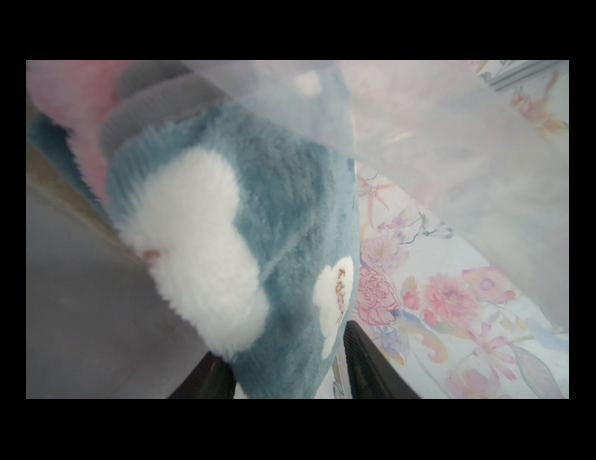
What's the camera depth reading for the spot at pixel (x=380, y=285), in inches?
21.7

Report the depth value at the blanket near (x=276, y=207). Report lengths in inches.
2.6

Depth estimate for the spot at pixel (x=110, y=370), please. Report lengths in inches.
4.1

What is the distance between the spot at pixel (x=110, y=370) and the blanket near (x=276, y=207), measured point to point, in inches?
5.1

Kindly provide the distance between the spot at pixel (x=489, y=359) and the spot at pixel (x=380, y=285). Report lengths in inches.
10.3

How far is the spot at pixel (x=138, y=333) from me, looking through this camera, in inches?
4.8

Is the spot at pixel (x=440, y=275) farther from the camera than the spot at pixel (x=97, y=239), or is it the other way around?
spot at pixel (x=440, y=275)

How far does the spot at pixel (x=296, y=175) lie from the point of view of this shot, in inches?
2.7

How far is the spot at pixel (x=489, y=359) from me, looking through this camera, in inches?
17.3

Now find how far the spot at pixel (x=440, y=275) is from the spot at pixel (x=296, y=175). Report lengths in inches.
23.9

